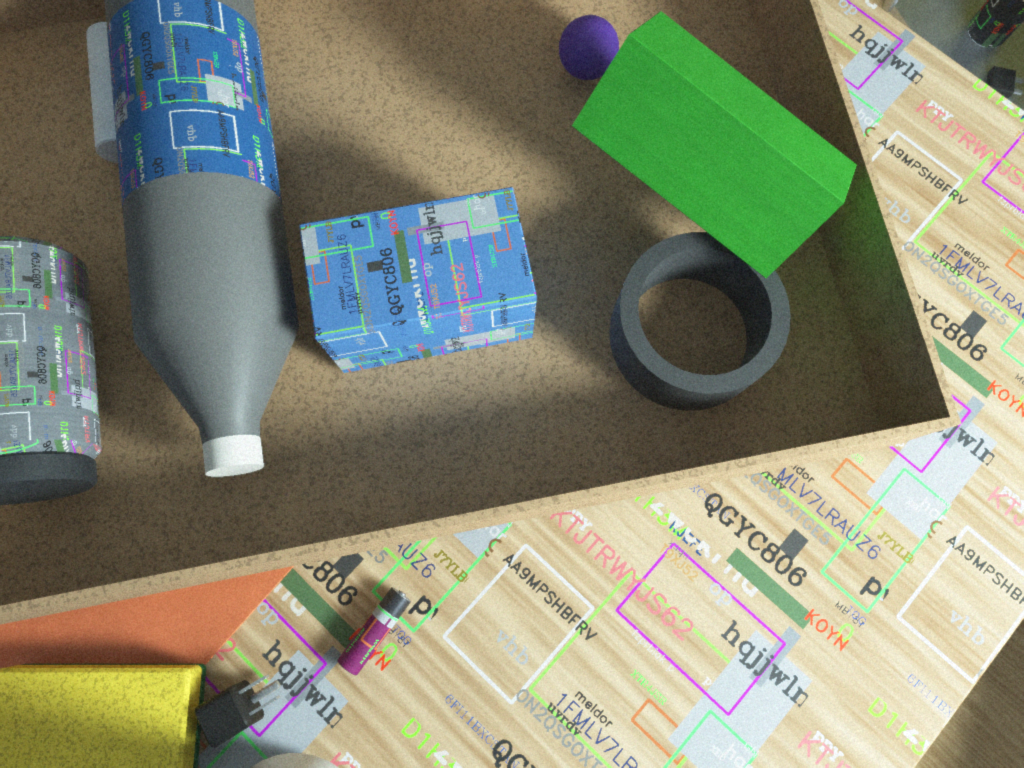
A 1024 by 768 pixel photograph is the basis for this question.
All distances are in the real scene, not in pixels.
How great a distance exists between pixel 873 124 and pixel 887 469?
23.7cm

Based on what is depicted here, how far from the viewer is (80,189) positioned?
0.505m

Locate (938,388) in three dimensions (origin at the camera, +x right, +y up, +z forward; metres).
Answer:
(0.224, -0.002, 0.405)

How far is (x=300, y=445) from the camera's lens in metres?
0.466

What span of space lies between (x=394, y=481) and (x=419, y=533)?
73 millimetres

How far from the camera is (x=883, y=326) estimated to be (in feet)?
1.463

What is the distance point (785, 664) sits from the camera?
444mm

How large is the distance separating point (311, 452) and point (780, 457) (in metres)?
0.269

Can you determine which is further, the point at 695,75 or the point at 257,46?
the point at 257,46

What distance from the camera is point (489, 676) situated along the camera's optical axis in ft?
1.448

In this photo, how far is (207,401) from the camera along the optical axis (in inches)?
16.00

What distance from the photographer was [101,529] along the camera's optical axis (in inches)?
17.87

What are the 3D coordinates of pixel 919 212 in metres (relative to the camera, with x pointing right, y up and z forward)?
(0.271, 0.114, 0.511)

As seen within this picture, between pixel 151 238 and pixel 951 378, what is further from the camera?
pixel 951 378

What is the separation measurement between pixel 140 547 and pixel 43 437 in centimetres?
8.9

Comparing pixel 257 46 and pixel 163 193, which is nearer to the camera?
pixel 163 193

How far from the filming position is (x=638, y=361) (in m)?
0.433

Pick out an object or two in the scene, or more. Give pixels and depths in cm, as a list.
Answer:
- ball (588, 47): 49.1 cm
